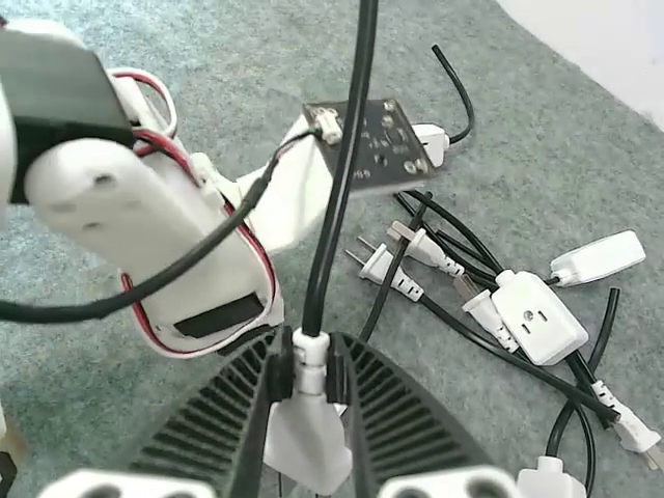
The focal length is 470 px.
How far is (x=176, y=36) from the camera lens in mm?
410

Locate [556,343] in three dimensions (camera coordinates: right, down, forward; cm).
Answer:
(14.7, 6.4, 30.4)

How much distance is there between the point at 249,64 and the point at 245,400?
364mm

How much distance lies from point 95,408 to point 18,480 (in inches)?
1.95

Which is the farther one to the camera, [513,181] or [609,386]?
[513,181]

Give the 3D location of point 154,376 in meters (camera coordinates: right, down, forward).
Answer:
(-0.100, 0.076, 0.273)

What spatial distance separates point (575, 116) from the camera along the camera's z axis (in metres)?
0.45

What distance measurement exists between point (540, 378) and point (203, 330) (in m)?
0.23

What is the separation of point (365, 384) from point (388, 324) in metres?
0.23

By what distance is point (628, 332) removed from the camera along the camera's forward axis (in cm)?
35.2

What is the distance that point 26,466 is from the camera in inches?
9.70

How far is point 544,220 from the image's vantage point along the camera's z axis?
1.284 feet

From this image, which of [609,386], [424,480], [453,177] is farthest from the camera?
[453,177]

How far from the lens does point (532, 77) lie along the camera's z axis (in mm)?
470

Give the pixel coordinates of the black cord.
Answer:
(351, 155)

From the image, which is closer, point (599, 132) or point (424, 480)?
point (424, 480)

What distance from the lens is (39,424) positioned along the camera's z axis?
10.06 inches

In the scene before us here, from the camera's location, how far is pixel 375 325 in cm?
31.6

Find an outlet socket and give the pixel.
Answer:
(304, 440)
